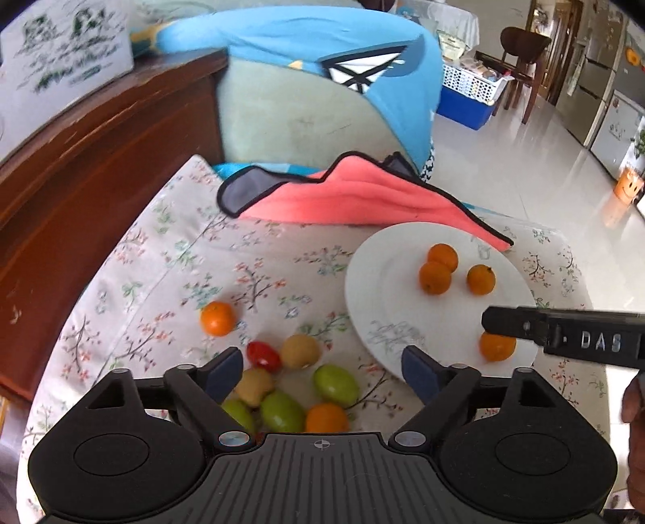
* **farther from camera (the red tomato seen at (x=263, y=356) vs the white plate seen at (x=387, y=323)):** the white plate
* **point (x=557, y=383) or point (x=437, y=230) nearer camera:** point (x=557, y=383)
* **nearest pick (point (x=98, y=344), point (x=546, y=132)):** point (x=98, y=344)
